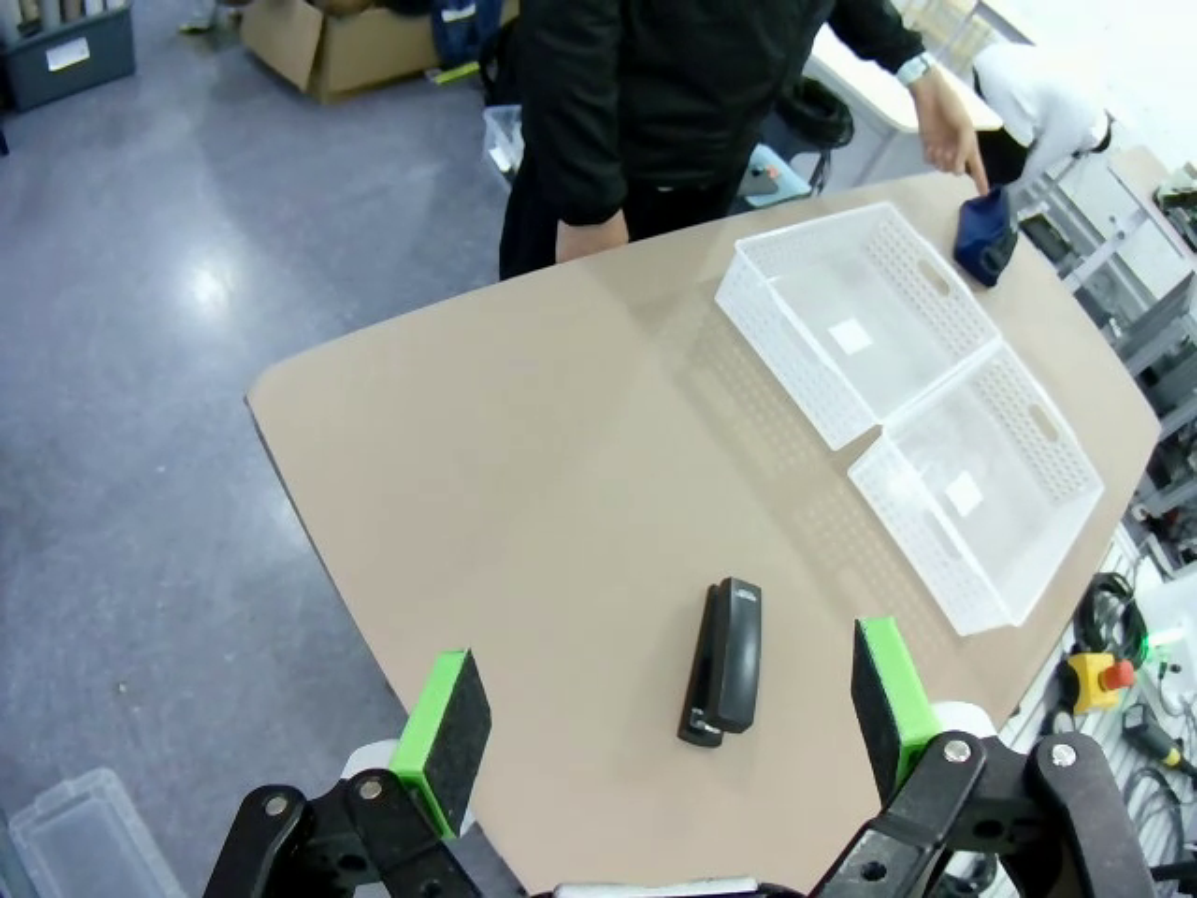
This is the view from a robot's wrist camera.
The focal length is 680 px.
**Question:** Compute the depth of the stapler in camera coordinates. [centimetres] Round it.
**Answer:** 43 centimeters.

